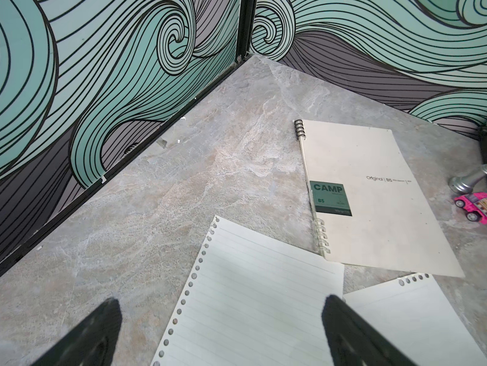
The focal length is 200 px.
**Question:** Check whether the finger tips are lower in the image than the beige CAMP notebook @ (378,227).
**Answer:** Yes.

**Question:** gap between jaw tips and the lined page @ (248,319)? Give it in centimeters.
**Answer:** 16.2 cm in a straight line.

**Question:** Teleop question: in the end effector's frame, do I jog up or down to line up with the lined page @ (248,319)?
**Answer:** Move down.

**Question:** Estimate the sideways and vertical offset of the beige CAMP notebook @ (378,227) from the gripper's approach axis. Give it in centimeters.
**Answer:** Go 22.8 cm right and 9.6 cm down.

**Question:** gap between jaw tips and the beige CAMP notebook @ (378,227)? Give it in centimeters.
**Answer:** 30.5 cm in a straight line.

